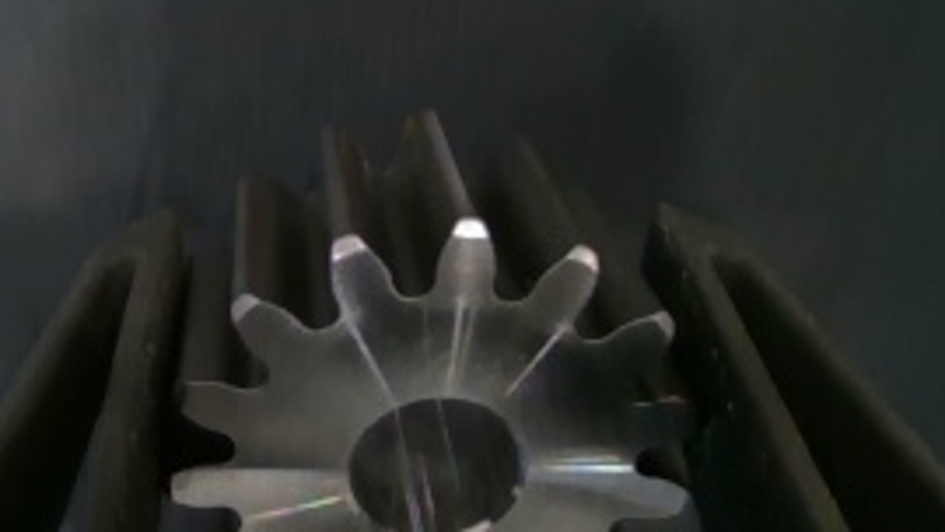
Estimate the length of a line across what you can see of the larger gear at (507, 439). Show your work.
True span ≈ 3.9 cm
Edges: (232, 439), (673, 439)
Span in the image = 673 − 232 = 441 px
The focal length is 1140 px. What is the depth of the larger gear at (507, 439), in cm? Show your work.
Distance = focal length × true span / span in the image = 1140 × 3.9 / 441 = 10.1 cm
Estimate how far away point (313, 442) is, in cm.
9.9
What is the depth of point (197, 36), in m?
0.15
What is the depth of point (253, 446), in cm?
9.9
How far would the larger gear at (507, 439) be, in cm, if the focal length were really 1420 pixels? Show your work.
Distance = focal length × true span / span in the image = 1420 × 3.9 / 441 = 12.6 cm
